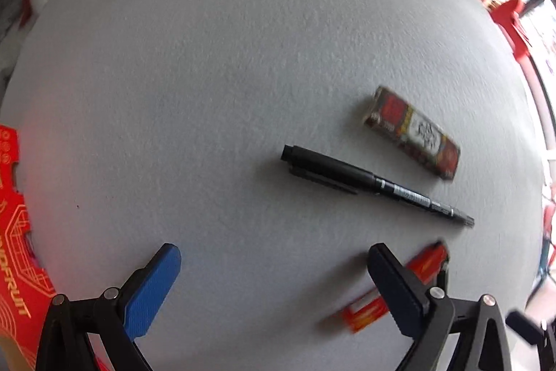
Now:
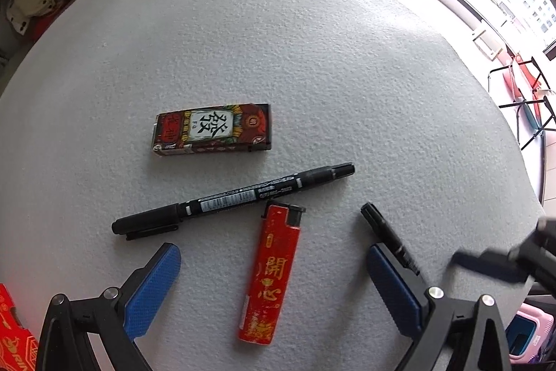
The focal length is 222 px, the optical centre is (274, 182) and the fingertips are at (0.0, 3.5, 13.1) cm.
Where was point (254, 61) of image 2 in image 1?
[451, 98]
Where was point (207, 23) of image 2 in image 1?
[422, 29]
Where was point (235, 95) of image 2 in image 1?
[435, 117]
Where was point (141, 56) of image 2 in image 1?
[355, 7]
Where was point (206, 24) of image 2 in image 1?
[421, 29]
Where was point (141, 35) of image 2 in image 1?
out of view
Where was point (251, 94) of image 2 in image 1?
[446, 126]
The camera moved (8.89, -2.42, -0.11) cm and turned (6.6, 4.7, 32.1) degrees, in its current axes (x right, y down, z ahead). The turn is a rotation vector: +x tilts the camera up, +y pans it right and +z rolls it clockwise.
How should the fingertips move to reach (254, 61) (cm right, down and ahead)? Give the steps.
In image 1: (451, 98)
Lens distortion: too large to triangulate
Depth by eye ≈ 14.1 cm
Right of the camera ≈ -1.4 cm
Down from the camera ≈ -8.6 cm
From the fingertips = (right, down, depth) − fingertips = (-1.4, -8.6, 14.1) − (0.0, 3.5, 13.1) = (-1.4, -12.1, 1.0) cm
Between the fingers? no
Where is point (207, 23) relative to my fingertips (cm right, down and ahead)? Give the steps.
In image 1: (422, 29)
Lens distortion: too large to triangulate
Depth by eye ≈ 15.0 cm
Right of the camera ≈ -5.7 cm
Down from the camera ≈ -13.7 cm
From the fingertips = (right, down, depth) − fingertips = (-5.7, -13.7, 15.0) − (0.0, 3.5, 13.1) = (-5.7, -17.2, 1.9) cm
Between the fingers? no
